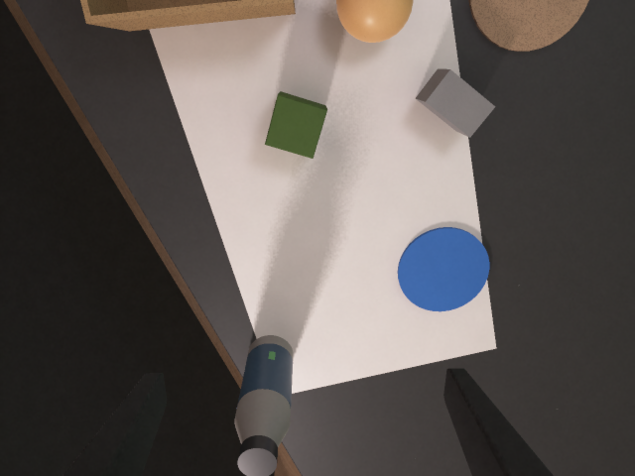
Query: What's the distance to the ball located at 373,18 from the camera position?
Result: roughly 32.9 cm
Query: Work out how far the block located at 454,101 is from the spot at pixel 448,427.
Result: roughly 36.3 cm
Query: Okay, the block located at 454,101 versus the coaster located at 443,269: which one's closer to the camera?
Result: the block
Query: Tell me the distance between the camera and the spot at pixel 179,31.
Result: roughly 37.7 cm
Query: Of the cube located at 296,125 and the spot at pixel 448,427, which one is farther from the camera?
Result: the spot at pixel 448,427
